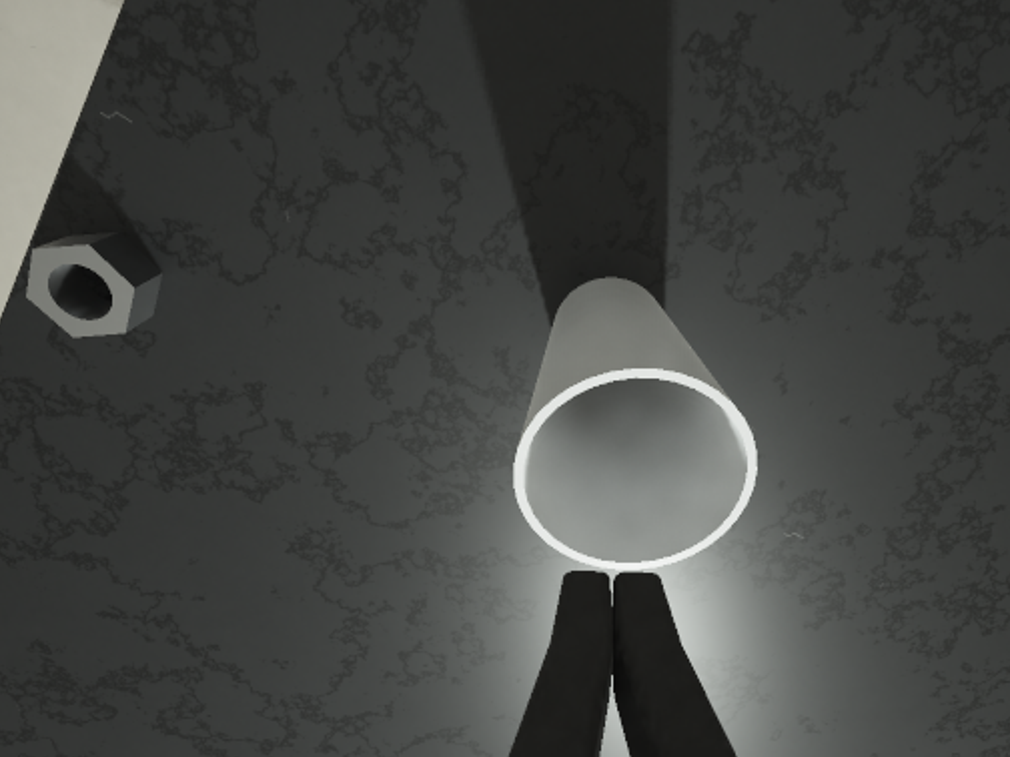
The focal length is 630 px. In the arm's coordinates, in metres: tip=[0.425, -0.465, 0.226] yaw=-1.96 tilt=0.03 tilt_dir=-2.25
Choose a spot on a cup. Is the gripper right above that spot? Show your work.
Cup: at (630, 437)
Spot straight below the gripper: (582, 304)
Offset right in the image ≈ 0.019 m
Offset up in the image ≈ -0.042 m
Image right, in the arm's axes = (cos(yaw), sin(yaw)) = (cos(-1.96), sin(-1.96)) = (-0.379, -0.925)
Image up, in the arm's axes = (-sin(yaw), cos(yaw)) = (0.925, -0.379)
Move = offset right · image right + offset up · image up = 0.019 · (-0.379, -0.925) + (-0.042) · (0.925, -0.379) = (-0.046, -0.002) m
New position = tip + move = (0.425, -0.465) + (-0.046, -0.002) = (0.379, -0.467) m
Length of the move = √((-0.046)² + (-0.002)²) = 0.046 m
Lined up (within 0.02 m)? 0.046 ≥ 0.02, so no
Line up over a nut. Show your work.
Nut: at (79, 299)
Spot straight below the gripper: (582, 304)
Offset right in the image ≈ -0.217 m
Offset up in the image ≈ 0.000 m
Image right, in the arm's axes = (cos(yaw), sin(yaw)) = (cos(-1.96), sin(-1.96)) = (-0.379, -0.925)
Image up, in the arm's axes = (-sin(yaw), cos(yaw)) = (0.925, -0.379)
Move = offset right · image right + offset up · image up = -0.217 · (-0.379, -0.925) + 0.000 · (0.925, -0.379) = (0.082, 0.201) m
New position = tip + move = (0.425, -0.465) + (0.082, 0.201) = (0.507, -0.264) m
Length of the move = √(0.082² + 0.201²) = 0.217 m
Already lined up (within 0.02 m)? 0.217 ≥ 0.02, so no
